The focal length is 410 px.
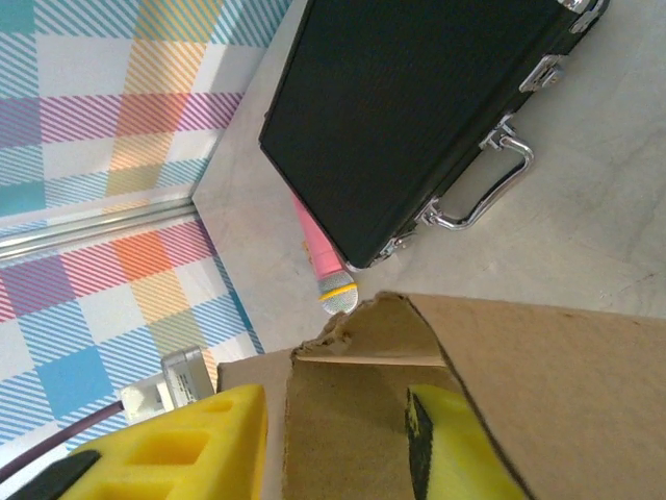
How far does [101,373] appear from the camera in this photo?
68.2 cm

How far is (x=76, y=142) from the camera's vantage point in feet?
1.768

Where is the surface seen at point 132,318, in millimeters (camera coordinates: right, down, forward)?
(-355, 121, 739)

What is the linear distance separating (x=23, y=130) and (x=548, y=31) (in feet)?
1.786

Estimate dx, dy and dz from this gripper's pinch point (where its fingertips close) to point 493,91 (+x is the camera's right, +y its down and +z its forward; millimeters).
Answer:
(110, -143, 180)

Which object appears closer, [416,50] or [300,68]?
[416,50]

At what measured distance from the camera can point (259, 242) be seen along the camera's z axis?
68.1cm

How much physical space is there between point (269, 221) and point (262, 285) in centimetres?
13.2

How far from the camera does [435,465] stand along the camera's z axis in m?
0.070

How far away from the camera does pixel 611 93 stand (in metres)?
0.276

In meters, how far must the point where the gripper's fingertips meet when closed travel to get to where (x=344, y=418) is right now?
0.013

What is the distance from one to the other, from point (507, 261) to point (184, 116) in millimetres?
482

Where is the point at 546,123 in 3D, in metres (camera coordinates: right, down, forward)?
(0.167, -0.098, 0.311)

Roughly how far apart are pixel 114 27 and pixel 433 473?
0.489 meters

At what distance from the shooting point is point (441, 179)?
0.337 m

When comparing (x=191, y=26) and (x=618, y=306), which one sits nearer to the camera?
(x=618, y=306)

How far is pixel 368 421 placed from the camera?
104 millimetres

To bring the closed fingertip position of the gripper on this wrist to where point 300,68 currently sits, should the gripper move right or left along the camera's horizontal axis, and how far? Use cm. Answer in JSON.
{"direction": "left", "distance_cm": 2.9}

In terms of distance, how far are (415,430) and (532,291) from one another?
318mm

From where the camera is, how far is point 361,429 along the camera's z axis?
10.3 cm

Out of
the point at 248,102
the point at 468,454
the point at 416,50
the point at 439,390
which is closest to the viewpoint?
the point at 468,454

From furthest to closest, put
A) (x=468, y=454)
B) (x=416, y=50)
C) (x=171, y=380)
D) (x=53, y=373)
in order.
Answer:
(x=53, y=373), (x=416, y=50), (x=171, y=380), (x=468, y=454)

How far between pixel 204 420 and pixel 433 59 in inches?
11.68

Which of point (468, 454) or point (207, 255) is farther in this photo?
point (207, 255)

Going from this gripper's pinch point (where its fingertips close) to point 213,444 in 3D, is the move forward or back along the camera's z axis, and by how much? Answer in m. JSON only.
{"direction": "back", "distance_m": 0.027}

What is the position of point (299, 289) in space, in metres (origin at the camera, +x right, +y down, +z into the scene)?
(-0.045, 0.058, 0.630)

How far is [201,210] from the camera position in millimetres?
813
